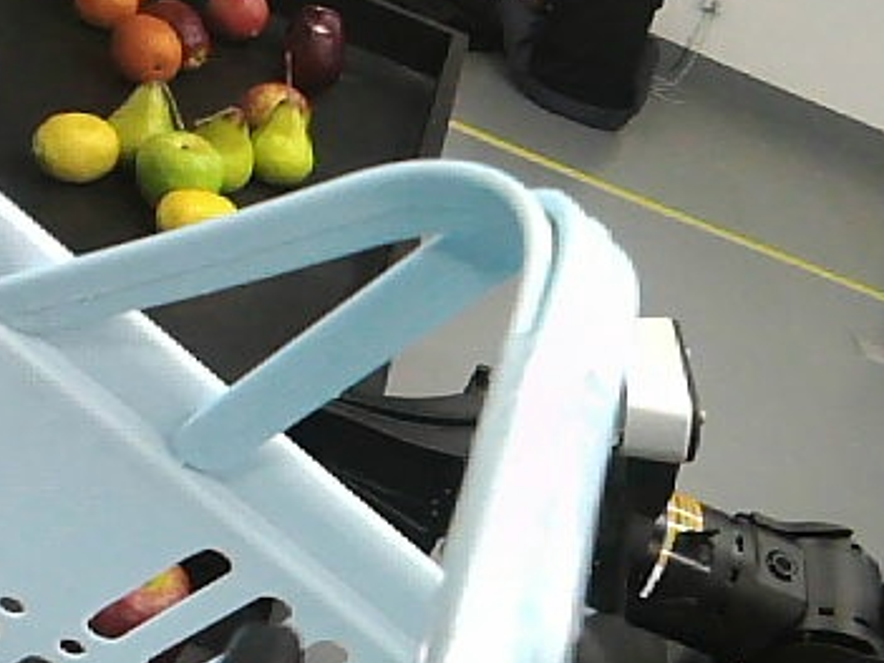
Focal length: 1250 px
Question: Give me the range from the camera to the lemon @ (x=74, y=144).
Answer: about 114.8 cm

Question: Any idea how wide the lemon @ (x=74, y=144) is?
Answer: about 7.7 cm

